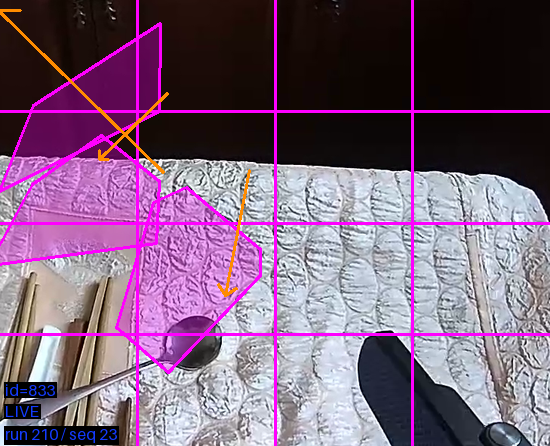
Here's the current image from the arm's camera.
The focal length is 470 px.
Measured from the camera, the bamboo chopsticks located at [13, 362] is 28.0cm away.
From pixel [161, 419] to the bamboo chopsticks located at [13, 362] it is 11.3cm.
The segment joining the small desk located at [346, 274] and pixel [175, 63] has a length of 57.9cm.
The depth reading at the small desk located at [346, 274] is 36.8cm.
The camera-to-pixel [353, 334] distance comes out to 34.4cm.
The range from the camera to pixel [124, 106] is 82.9cm.
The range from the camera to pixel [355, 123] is 94.4cm.
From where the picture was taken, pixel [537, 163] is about 76.6cm away.
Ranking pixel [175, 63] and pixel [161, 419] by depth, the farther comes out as pixel [175, 63].
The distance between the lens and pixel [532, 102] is 75.6cm.
